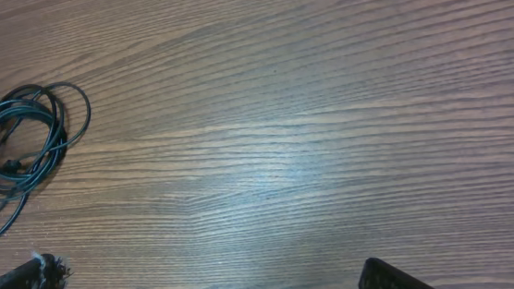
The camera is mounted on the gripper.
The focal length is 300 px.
At what distance from the camera does the coil seen at (16, 146) appear? Report lengths in cm.
38.4cm
I need to center on the coil seen at (16, 146). Shift left or right?
Left
